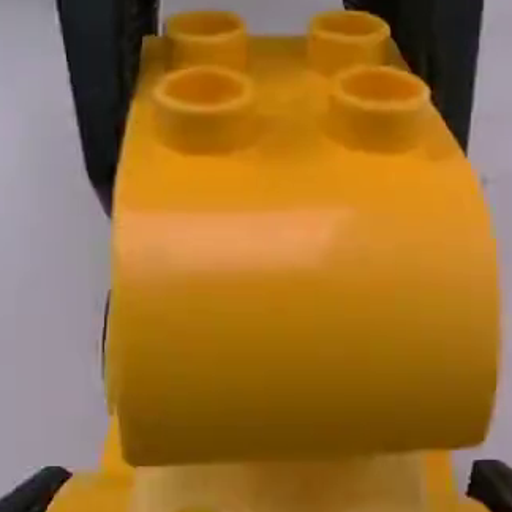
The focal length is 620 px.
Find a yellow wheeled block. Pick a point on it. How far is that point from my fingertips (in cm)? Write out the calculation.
Where the fingertips would meet: pixel (275, 498), depth: about 9.5 cm
Yellow wheeled block: pixel (305, 272), depth: about 5.1 cm
Forward = object depth - fingertip depth = 5.1 - 9.5 = -4.4 cm
Right of the fingertips: about 0.2 cm
Down from the fingertips: about -3.5 cm
Total distance = sqrt(forward^2 + right^2 + down^2) = sqrt((-4.4)^2 + 0.2^2 + (-3.5)^2) = 5.6 cm
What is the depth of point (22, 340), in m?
0.129
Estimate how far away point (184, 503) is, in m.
0.063
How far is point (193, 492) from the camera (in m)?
0.065
